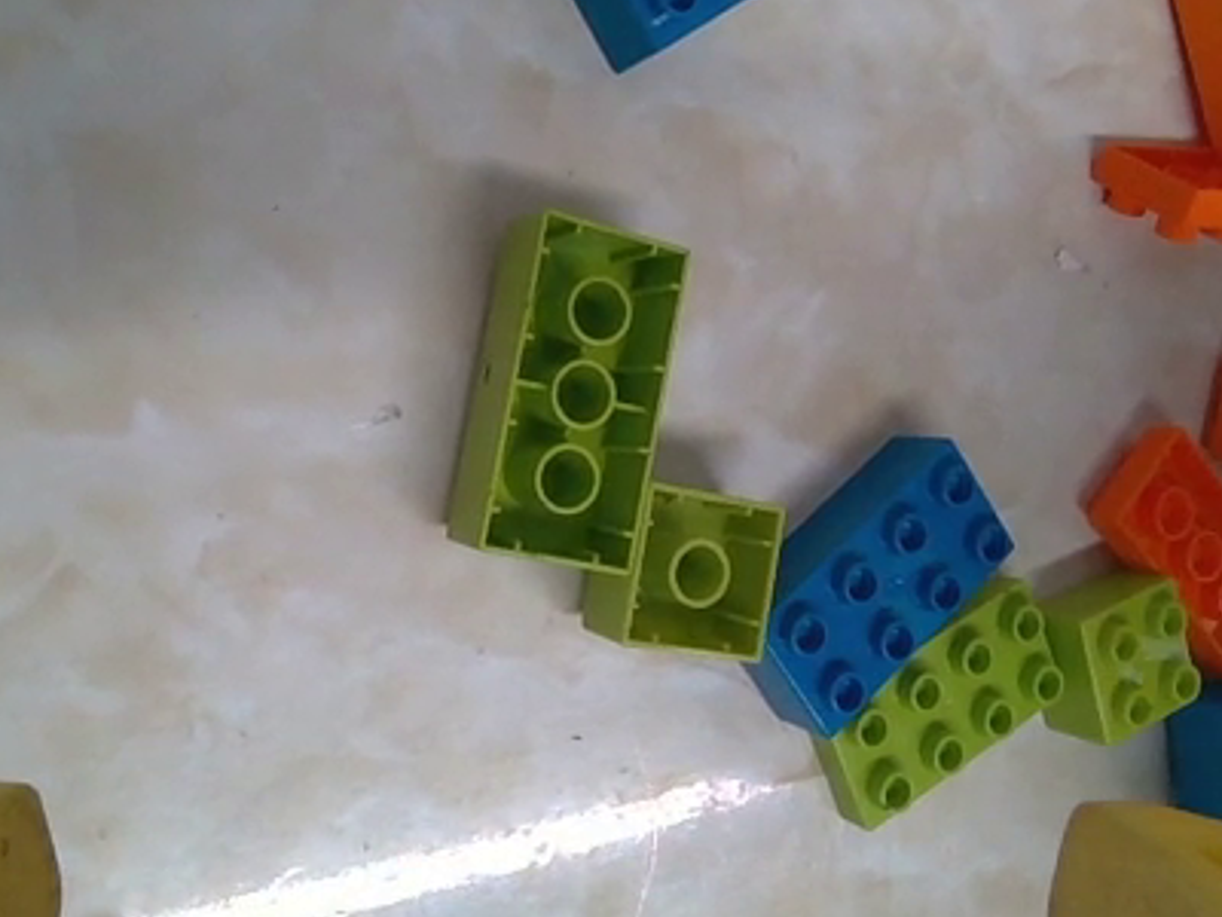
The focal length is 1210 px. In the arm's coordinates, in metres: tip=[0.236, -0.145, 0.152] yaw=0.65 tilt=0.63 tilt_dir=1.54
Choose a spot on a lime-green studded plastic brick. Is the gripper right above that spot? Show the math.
Lime-green studded plastic brick: at (551, 487)
Going straight down, the gripper lands at: (237, 615)
Error right in the picture ≈ 0.055 m
Error up in the picture ≈ 0.023 m
Picture right, in the arm's axes = (cos(yaw), sin(yaw)) = (cos(0.65), sin(0.65)) = (0.796, 0.605)
Picture up, in the arm's axes = (-sin(yaw), cos(yaw)) = (-0.605, 0.796)
Move = error right × picture right + error up × picture up = 0.055 × (0.796, 0.605) + 0.023 × (-0.605, 0.796) = (0.030, 0.052) m
Target = tip + move = (0.236, -0.145) + (0.030, 0.052) = (0.266, -0.093) m
Length of the move = √(0.030² + 0.052²) = 0.060 m
Lined up (within 0.02 m)? 0.060 ≥ 0.02, so no
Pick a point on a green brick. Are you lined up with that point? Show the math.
Green brick: at (695, 588)
Going straight down, the gripper lands at: (237, 615)
Error right in the picture ≈ 0.085 m
Error up in the picture ≈ 0.003 m
Picture right, in the arm's axes = (cos(yaw), sin(yaw)) = (cos(0.65), sin(0.65)) = (0.796, 0.605)
Picture up, in the arm's axes = (-sin(yaw), cos(yaw)) = (-0.605, 0.796)
Move = error right × picture right + error up × picture up = 0.085 × (0.796, 0.605) + 0.003 × (-0.605, 0.796) = (0.066, 0.054) m
Target = tip + move = (0.236, -0.145) + (0.066, 0.054) = (0.302, -0.091) m
Length of the move = √(0.066² + 0.054²) = 0.085 m
Lined up (within 0.02 m)? 0.085 ≥ 0.02, so no
